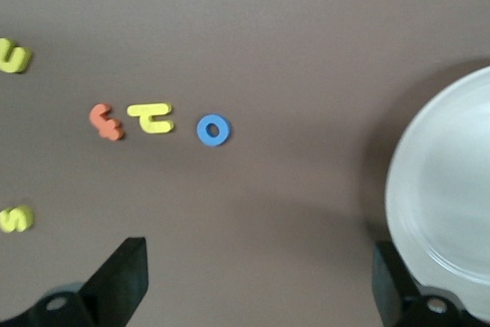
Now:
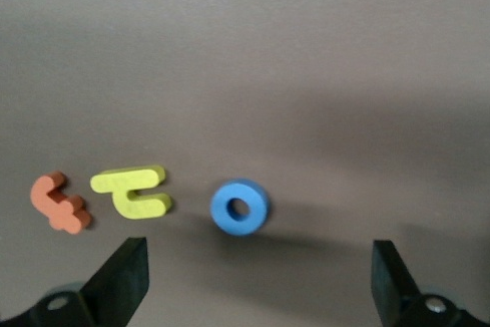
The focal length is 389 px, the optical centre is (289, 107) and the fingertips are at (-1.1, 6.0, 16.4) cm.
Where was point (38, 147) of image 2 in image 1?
[95, 88]
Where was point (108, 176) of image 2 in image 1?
[138, 106]
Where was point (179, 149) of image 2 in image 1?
[181, 94]
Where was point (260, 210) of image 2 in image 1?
[225, 132]
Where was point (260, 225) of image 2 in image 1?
[224, 140]
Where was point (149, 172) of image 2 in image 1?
[163, 105]
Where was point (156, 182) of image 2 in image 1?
[166, 111]
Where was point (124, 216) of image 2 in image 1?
[145, 131]
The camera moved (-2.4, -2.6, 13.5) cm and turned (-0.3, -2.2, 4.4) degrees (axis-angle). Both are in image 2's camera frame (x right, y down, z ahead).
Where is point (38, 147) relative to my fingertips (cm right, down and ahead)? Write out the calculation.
Match in image 1: (95, 88)
Lens distortion: small
Without the rotation = (95, 88) rotated by (0.3, 2.2, -4.4) degrees = (112, 100)
Parallax in x = 112 − 38 = 74 px
Pixels from centre = 112 − 289 = -177 px
Depth = (focal length × move right − pixels from centre × move ahead) ÷ parallax = (389 × (-2.4) − (-177) × 13.5) ÷ 74 = (-933.6 − (-2389.5)) ÷ 74 = 1455.9 ÷ 74 = 19.7 cm
Right of the camera = (x − centre x) × depth ÷ focal length = (38 − 289) × 19.7 ÷ 389 = -12.7 cm
Down from the camera = (y − centre y) × depth ÷ focal length = (147 − 107) × 19.7 ÷ 389 = 2.0 cm
From the fingertips = (right, down, depth) − fingertips = (-12.7, 2.0, 19.7) − (-1.1, 6.0, 16.4) = (-11.6, -4.0, 3.3) cm
Is that point where the fingertips would close? no
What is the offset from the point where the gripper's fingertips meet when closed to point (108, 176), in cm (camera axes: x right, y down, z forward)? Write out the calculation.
Match in image 1: (138, 106)
Lens distortion: small
Without the rotation = (138, 106) rotated by (0.3, 2.2, -4.4) degrees = (155, 115)
Parallax in y = 115 − 176 = -61 px
Pixels from centre = 115 − 107 = 8 px
Depth = (focal length × move down − pixels from centre × move ahead) ÷ parallax = (389 × (-2.6) − 8 × 13.5) ÷ (-61) = (-1011.4 − 108) ÷ (-61) = -1119.4 ÷ (-61) = 18.4 cm
Right of the camera = (x − centre x) × depth ÷ focal length = (108 − 289) × 18.4 ÷ 389 = -8.6 cm
Down from the camera = (y − centre y) × depth ÷ focal length = (176 − 107) × 18.4 ÷ 389 = 3.3 cm
From the fingertips = (right, down, depth) − fingertips = (-8.6, 3.3, 18.4) − (-1.1, 6.0, 16.4) = (-7.5, -2.7, 2.0) cm
Is that point where the fingertips would close? no
